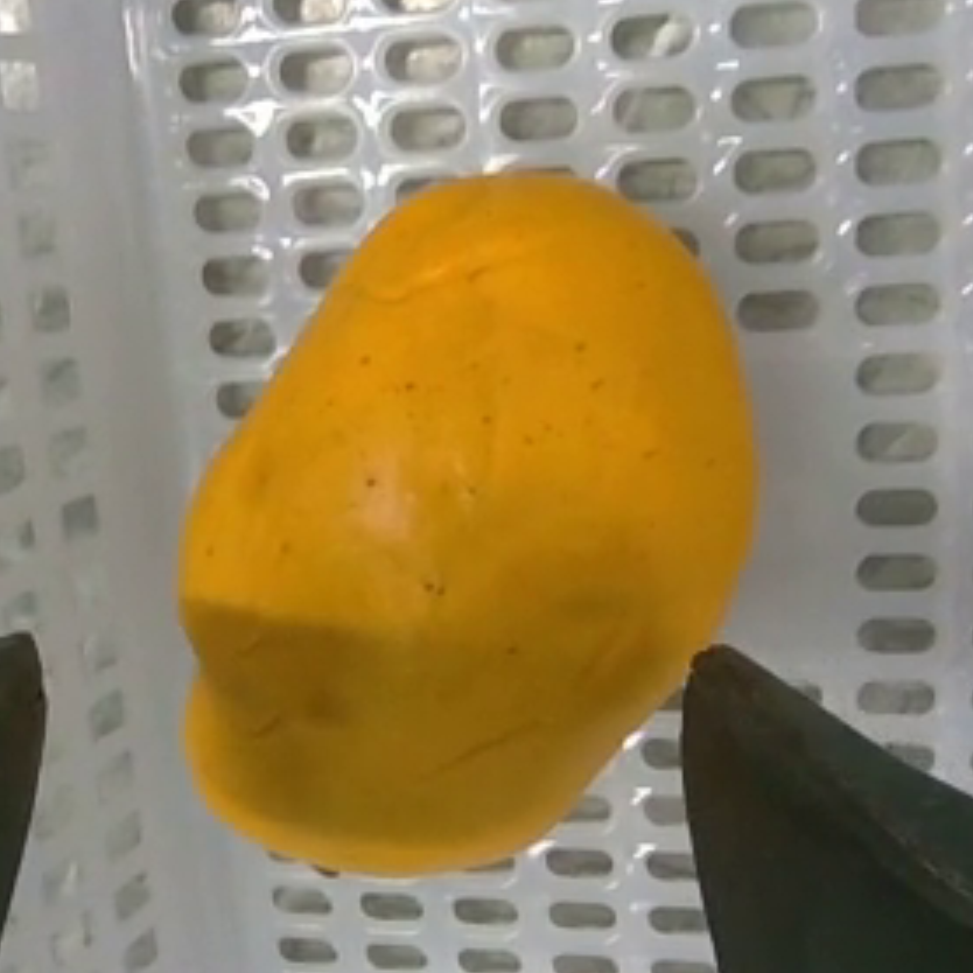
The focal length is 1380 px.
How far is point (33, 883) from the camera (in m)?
0.199
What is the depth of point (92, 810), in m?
0.210
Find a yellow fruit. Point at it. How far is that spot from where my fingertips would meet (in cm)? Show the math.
Where the fingertips would meet: at (352, 678), depth ≈ 14.9 cm
Yellow fruit: at (463, 533), depth ≈ 15.1 cm
Forward = object depth - fingertip depth = 15.1 - 14.9 = 0.2 cm
Right of the fingertips ≈ 1.2 cm
Down from the fingertips ≈ -1.6 cm
Distance = √(forward² + right² + down²) = √(0.2² + 1.2² + (-1.6)²) = 2.0 cm
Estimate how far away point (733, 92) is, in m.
0.184
